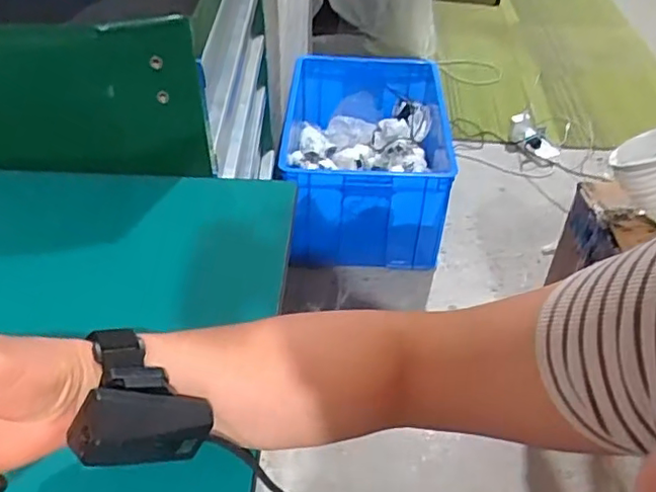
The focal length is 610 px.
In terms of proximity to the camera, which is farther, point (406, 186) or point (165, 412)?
point (406, 186)

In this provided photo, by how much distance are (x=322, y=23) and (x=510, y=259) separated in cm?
124.4

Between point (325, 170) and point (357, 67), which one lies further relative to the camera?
point (357, 67)

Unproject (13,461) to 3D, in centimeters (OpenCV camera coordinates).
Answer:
(-16.4, 11.2, 32.0)

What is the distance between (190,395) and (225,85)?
2.638 ft

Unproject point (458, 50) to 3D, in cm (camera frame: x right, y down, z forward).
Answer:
(48.6, -73.1, 228.6)

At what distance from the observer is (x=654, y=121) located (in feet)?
6.858

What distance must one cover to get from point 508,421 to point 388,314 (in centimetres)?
10.0

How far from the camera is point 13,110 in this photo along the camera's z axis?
0.598 meters

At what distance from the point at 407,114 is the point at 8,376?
5.136ft

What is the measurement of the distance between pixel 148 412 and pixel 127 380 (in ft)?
0.073

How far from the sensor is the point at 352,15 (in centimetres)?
233.1

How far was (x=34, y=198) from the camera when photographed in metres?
0.568

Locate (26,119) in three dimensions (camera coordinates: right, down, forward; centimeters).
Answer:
(-29.8, -12.5, 60.6)

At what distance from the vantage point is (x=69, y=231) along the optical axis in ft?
1.769

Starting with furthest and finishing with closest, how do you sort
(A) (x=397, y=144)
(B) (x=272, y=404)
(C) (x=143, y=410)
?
(A) (x=397, y=144), (B) (x=272, y=404), (C) (x=143, y=410)

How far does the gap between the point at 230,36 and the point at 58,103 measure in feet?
1.555

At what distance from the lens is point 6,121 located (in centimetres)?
60.7

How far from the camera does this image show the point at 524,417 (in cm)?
35.4

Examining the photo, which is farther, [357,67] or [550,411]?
[357,67]

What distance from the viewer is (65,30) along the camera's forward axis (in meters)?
0.531

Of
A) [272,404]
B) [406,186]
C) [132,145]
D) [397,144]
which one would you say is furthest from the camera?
[397,144]

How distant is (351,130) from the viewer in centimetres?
180.3
